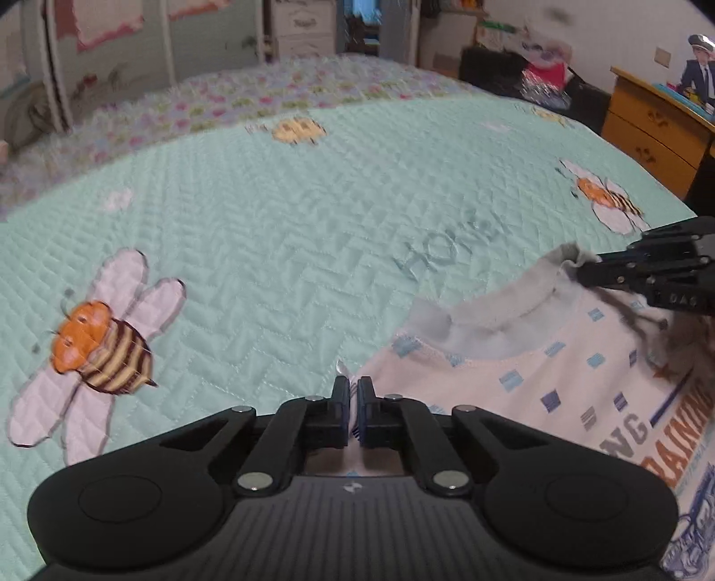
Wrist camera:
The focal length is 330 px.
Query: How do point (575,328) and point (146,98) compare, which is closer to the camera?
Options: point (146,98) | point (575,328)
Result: point (575,328)
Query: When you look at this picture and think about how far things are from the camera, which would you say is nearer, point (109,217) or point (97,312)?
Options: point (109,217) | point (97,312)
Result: point (97,312)
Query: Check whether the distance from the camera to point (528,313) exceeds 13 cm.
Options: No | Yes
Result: Yes
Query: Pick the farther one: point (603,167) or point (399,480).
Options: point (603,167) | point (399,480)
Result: point (603,167)
